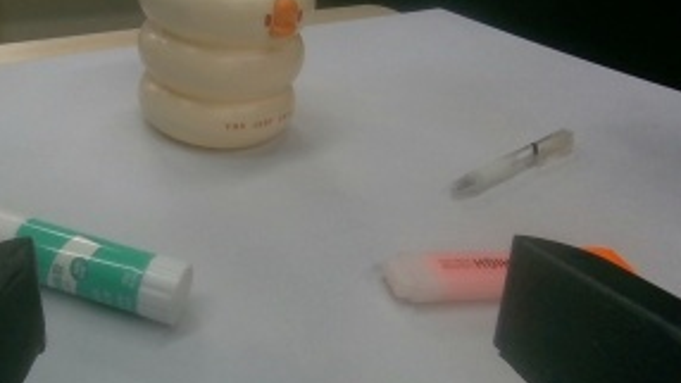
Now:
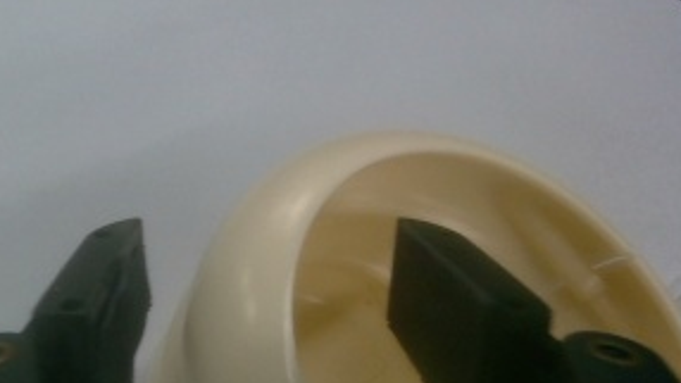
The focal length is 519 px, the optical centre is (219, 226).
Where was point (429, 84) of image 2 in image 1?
[359, 76]
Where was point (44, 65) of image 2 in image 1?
[137, 78]
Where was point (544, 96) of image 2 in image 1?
[437, 78]
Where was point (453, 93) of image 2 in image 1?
[375, 79]
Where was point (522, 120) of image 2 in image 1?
[423, 87]
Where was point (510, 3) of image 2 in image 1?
[408, 47]
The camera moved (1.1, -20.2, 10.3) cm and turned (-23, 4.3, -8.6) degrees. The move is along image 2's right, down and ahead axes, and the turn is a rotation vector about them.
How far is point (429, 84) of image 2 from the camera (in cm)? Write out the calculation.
In image 1: (359, 76)
Lens distortion: small
With the camera's turn undone = (359, 76) rotated by (23, -4.3, 8.6) degrees = (386, -161)
Parallax in y = -161 - 84 = -245 px
Pixels from centre = -161 - 226 = -387 px
Depth = (focal length * move down - pixels from centre * move ahead) / parallax = (519 * (-20.2) - (-387) * 10.3) / (-245) = (-10483.8 - (-3986.1)) / (-245) = -6497.7 / (-245) = 26.5 cm
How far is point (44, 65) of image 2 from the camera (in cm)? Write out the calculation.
In image 1: (137, 78)
Lens distortion: small
With the camera's turn undone = (137, 78) rotated by (23, -4.3, 8.6) degrees = (119, -216)
Parallax in y = -216 - 65 = -281 px
Pixels from centre = -216 - 226 = -442 px
Depth = (focal length * move down - pixels from centre * move ahead) / parallax = (519 * (-20.2) - (-442) * 10.3) / (-281) = (-10483.8 - (-4552.6)) / (-281) = -5931.2 / (-281) = 21.1 cm
